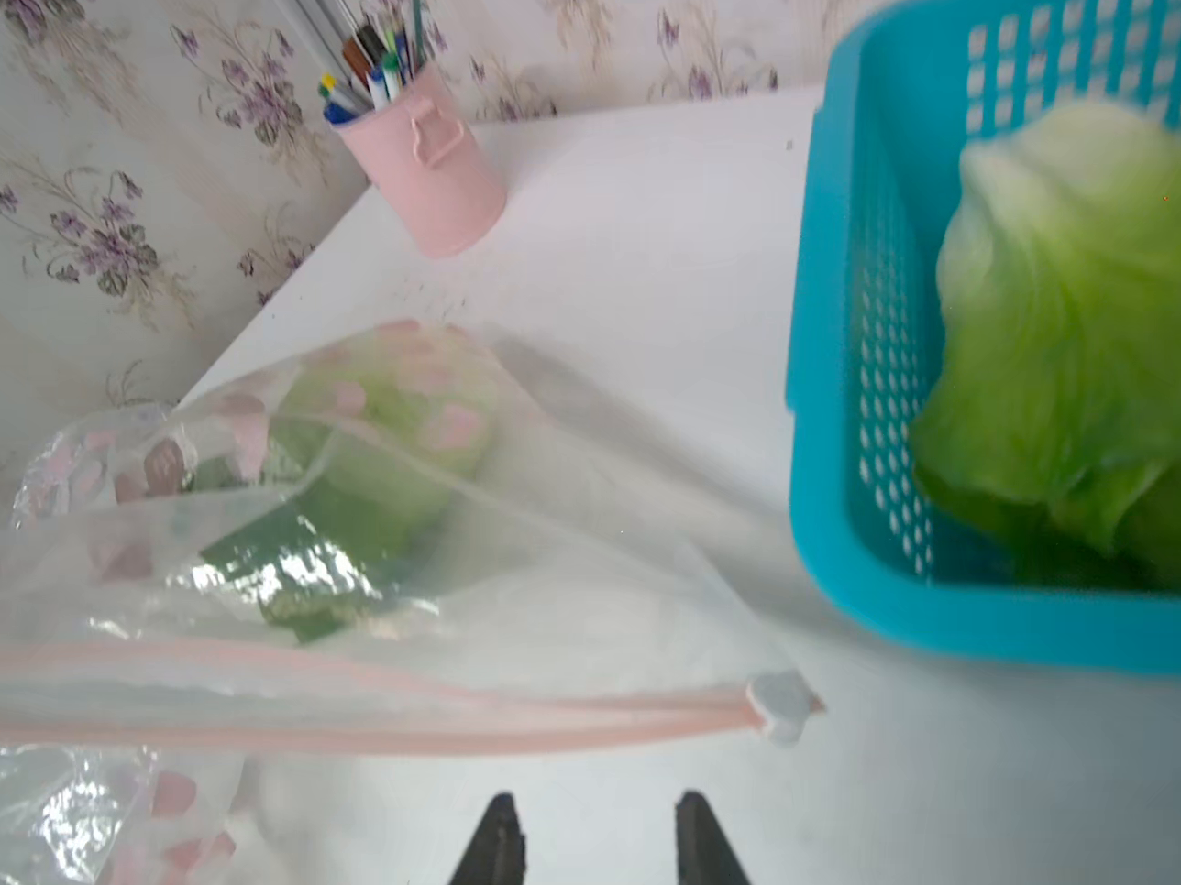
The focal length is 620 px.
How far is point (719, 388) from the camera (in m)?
0.32
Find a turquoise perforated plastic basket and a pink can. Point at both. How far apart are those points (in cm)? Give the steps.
Turquoise perforated plastic basket: pixel (1127, 15), depth ≈ 24.3 cm
Pink can: pixel (412, 141), depth ≈ 47.1 cm
Difference across the image ≈ 35.6 cm
Depth difference = 47.1 − 24.3 = 22.8 cm
Straight-line distance = √(difference across the image² + depth difference²) = √(35.6² + 22.8²) = 42.3 cm
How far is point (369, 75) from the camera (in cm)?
46.0
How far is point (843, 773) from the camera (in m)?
0.21
